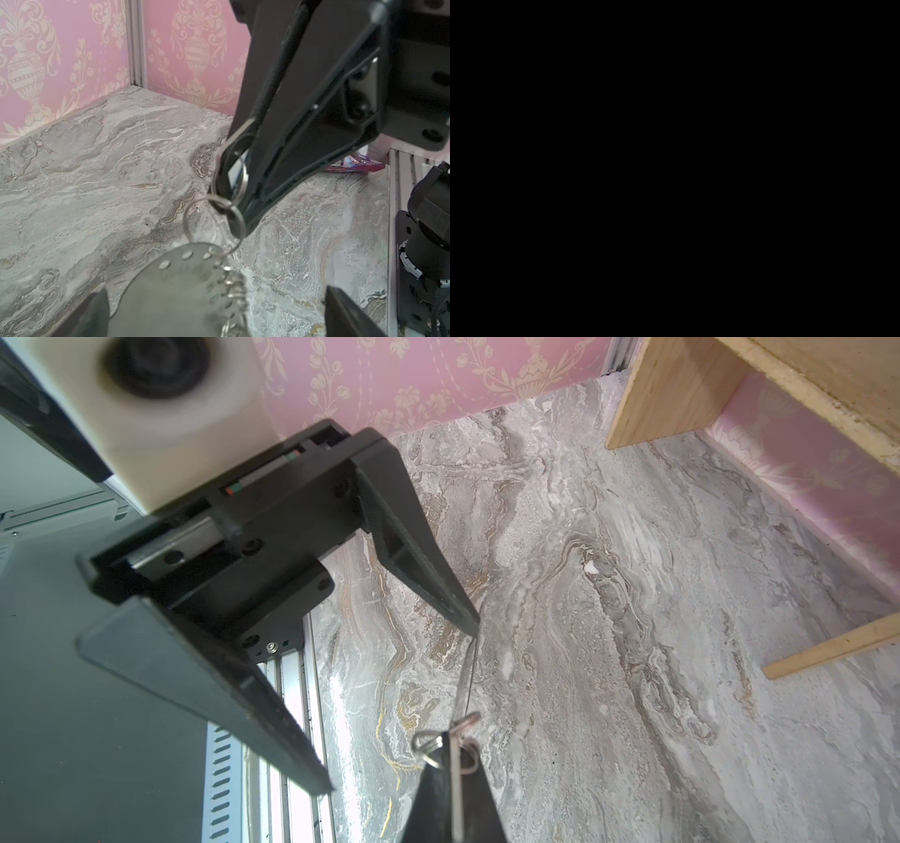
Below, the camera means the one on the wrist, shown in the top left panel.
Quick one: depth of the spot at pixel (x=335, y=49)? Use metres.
approx. 0.094 m

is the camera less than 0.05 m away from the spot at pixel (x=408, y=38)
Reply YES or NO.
NO

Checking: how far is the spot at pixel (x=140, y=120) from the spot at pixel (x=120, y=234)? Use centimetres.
approx. 33.3 cm

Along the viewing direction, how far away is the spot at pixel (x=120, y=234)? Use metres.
approx. 0.450 m

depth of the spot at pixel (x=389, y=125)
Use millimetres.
approx. 133 mm

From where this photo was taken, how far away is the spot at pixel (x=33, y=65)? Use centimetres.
approx. 61.2 cm

